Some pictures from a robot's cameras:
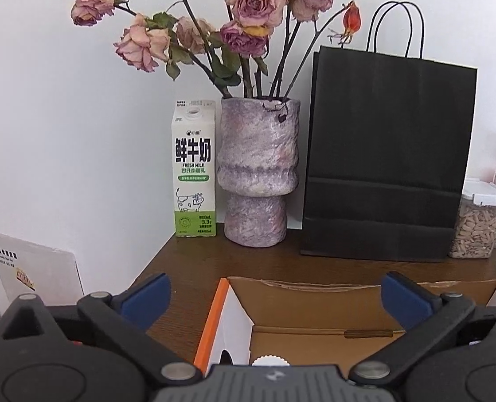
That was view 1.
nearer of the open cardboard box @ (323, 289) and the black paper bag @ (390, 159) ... the open cardboard box
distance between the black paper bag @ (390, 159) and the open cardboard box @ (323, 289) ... 24.6 centimetres
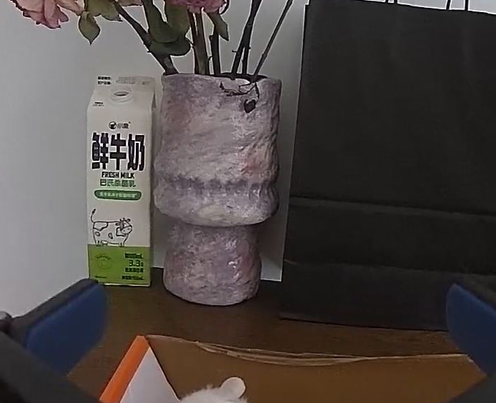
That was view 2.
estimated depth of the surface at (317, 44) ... 49.0 centimetres
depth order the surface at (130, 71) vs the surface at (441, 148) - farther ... the surface at (130, 71)
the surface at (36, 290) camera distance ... 72.5 centimetres
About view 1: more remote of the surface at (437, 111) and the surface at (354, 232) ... the surface at (354, 232)
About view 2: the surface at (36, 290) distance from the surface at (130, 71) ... 34.5 centimetres
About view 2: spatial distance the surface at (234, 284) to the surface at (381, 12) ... 31.5 centimetres
